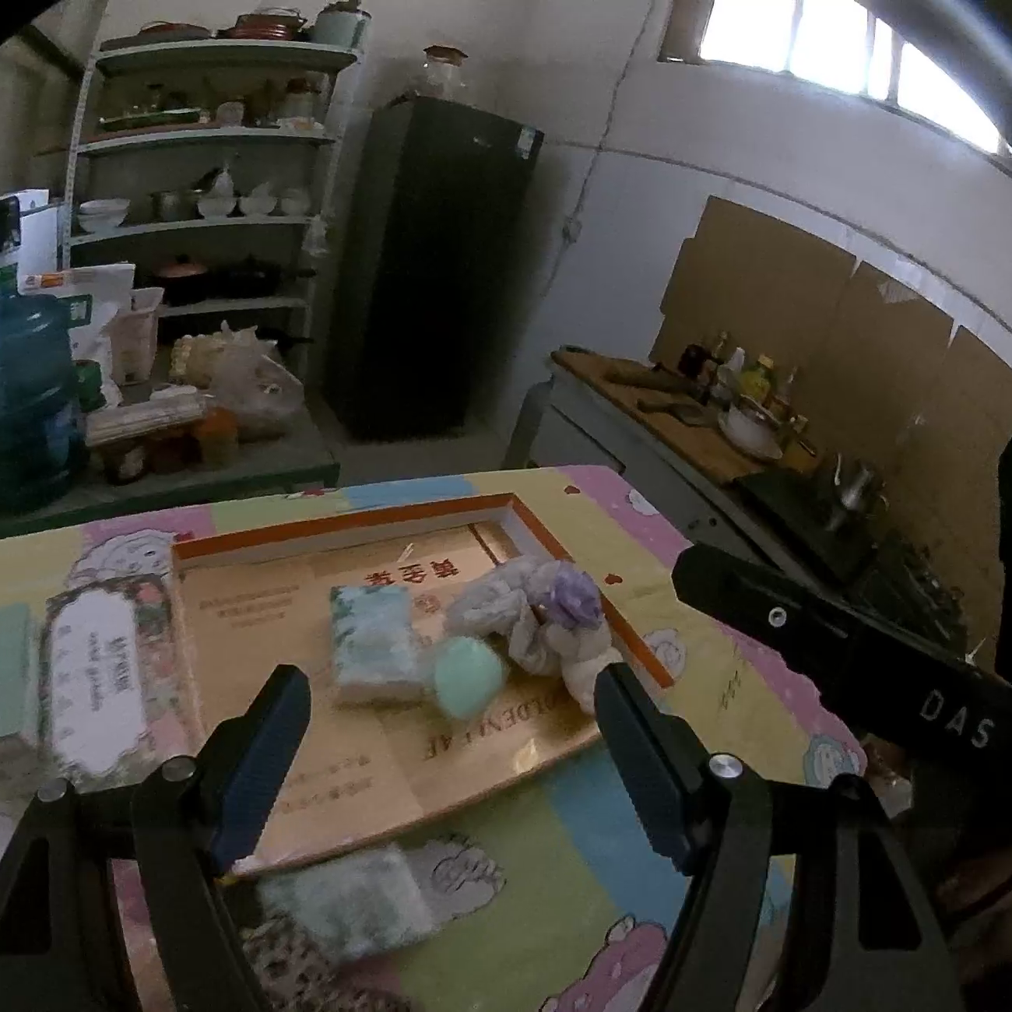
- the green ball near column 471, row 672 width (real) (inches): 1.6
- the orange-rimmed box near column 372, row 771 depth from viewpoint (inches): 9.6
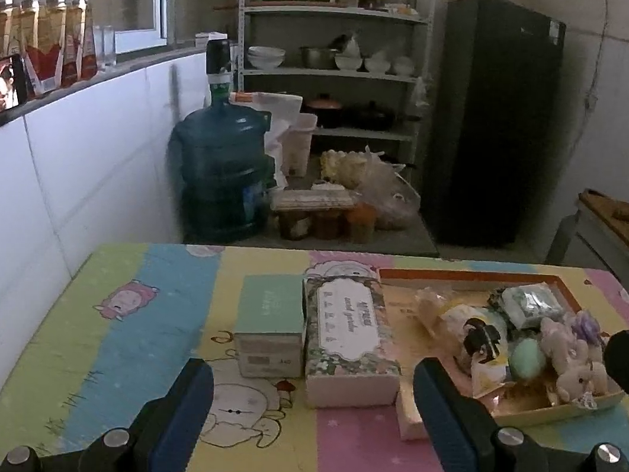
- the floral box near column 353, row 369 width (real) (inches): 3.2
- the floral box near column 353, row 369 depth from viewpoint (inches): 11.9
